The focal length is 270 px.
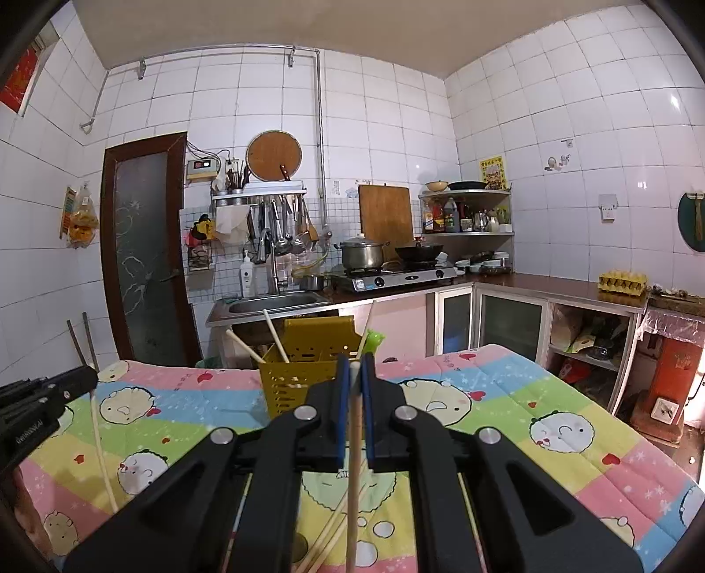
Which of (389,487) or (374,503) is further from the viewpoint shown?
(389,487)

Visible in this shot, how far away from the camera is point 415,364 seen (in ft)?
1.790

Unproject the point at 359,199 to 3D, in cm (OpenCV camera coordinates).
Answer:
(4.3, -64.3, 186.3)

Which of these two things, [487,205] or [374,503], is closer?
[374,503]

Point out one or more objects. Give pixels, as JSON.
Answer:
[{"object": "yellow perforated utensil holder", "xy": [307, 379]}, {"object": "counter", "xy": [551, 287]}]

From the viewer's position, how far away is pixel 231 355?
1.239m

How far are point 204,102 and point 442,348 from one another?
2.295 meters

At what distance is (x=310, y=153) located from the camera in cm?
168.9

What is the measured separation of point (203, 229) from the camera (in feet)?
4.269

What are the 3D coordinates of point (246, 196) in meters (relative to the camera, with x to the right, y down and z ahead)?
(-0.648, -0.560, 1.487)

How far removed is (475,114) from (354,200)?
143.8 centimetres

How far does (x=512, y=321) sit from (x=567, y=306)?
0.353 m

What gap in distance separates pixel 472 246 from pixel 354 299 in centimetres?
141.3

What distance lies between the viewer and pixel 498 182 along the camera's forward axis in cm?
187.3

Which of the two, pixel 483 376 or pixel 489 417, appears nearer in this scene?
pixel 489 417

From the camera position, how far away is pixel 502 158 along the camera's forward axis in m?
1.774

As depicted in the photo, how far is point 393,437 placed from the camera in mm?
68

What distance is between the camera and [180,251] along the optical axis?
144.0 centimetres
